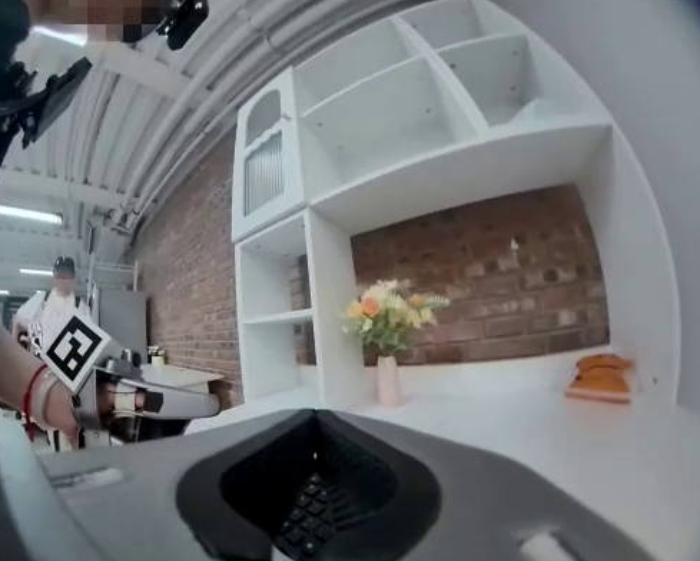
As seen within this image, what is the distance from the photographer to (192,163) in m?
1.600

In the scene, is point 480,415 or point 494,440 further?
point 480,415

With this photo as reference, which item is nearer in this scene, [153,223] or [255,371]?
[255,371]

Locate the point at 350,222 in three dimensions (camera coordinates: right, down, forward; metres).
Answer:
(0.002, -0.167, 0.621)

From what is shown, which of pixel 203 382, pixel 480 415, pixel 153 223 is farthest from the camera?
pixel 153 223

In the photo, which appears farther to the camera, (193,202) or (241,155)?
(193,202)

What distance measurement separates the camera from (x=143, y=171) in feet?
4.868

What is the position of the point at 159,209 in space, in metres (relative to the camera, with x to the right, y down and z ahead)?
(-2.216, -0.912, 1.960)

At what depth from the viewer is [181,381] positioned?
2.780 ft

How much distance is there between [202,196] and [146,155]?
2.701 feet

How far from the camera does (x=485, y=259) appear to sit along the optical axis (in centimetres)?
60.9

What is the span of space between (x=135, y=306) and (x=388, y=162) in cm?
249.8

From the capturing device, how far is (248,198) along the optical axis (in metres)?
0.610

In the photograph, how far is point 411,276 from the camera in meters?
0.697

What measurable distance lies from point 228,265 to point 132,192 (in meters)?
1.996

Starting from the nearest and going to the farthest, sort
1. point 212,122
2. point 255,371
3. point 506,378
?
point 506,378 → point 255,371 → point 212,122

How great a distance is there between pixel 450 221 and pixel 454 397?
0.511 meters

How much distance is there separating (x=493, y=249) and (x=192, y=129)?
1.997 meters

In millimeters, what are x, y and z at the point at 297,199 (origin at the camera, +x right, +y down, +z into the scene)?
(-124, -198, 502)

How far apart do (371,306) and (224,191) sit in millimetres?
1379

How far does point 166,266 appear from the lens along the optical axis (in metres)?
1.612

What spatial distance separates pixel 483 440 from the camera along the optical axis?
29.0 cm

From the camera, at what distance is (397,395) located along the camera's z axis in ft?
1.592
